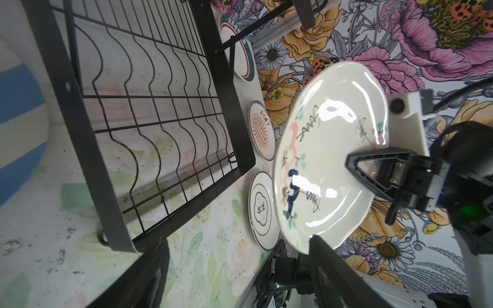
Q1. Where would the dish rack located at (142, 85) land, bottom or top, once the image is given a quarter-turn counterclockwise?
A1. bottom

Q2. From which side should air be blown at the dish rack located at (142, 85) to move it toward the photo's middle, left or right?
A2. left

